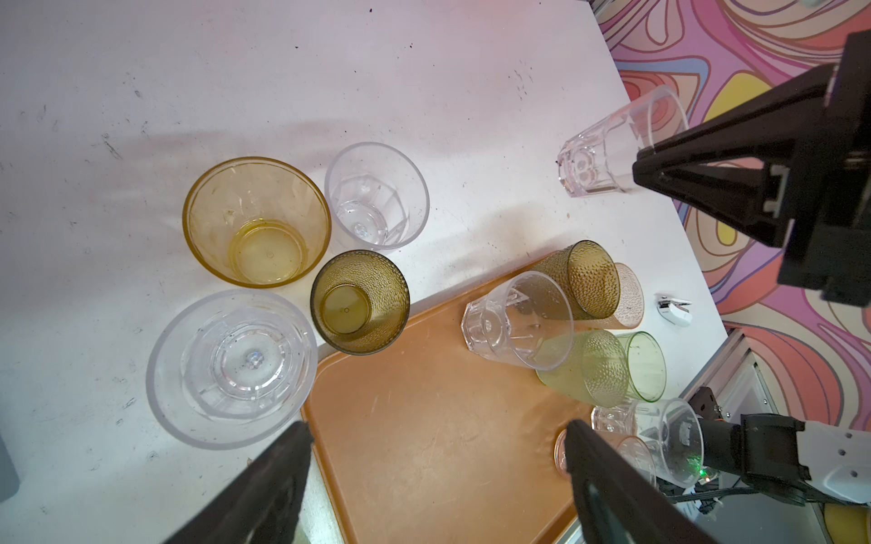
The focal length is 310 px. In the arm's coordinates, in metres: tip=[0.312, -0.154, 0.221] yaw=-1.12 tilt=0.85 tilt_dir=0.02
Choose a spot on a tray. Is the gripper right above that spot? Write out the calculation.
Tray: at (437, 425)
Spot straight below the gripper: (334, 391)
Error right in the picture ≈ 0.101 m
Error up in the picture ≈ -0.034 m
Picture right, in the arm's axes = (cos(yaw), sin(yaw)) = (cos(-1.12), sin(-1.12)) = (0.436, -0.900)
Picture up, in the arm's axes = (-sin(yaw), cos(yaw)) = (0.900, 0.436)
Move = error right × picture right + error up × picture up = 0.101 × (0.436, -0.900) + (-0.034) × (0.900, 0.436) = (0.013, -0.106) m
Target = tip + move = (0.312, -0.154) + (0.013, -0.106) = (0.325, -0.260) m
Length of the move = √(0.013² + (-0.106)²) = 0.107 m
Lined up (within 0.02 m)? 0.107 ≥ 0.02, so no
